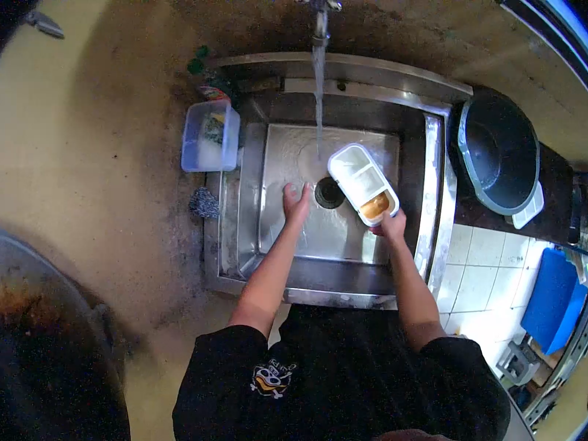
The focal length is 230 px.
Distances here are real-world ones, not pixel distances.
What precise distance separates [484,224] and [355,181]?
50.2 centimetres

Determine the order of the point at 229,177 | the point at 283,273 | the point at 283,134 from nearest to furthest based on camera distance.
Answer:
the point at 283,273
the point at 229,177
the point at 283,134

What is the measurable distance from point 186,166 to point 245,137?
31.8 centimetres

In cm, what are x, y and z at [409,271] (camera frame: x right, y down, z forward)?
(26.7, 11.6, 46.4)

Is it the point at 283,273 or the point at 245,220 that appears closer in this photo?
the point at 283,273

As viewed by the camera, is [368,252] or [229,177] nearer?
[229,177]

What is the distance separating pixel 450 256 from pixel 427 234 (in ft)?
3.06

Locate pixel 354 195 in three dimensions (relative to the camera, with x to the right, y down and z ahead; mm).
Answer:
(170, -70, 624)

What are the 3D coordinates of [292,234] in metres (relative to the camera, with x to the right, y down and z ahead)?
(-0.005, 0.033, 0.546)

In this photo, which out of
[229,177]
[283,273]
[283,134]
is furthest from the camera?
[283,134]

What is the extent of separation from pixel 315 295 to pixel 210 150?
46.1 centimetres

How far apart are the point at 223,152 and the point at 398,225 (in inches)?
18.33

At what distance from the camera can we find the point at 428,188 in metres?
0.52

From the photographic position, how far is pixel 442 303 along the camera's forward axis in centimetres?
122.1

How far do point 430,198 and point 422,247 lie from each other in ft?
0.44

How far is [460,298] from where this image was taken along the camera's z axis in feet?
3.88

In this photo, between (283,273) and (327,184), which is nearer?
(283,273)

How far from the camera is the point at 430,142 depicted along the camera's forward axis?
0.51 m

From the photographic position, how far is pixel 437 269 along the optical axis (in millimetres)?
516

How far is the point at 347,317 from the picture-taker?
1.779 ft

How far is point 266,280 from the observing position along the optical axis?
17.92 inches

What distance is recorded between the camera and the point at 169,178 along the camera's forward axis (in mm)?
429

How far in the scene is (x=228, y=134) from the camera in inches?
18.49
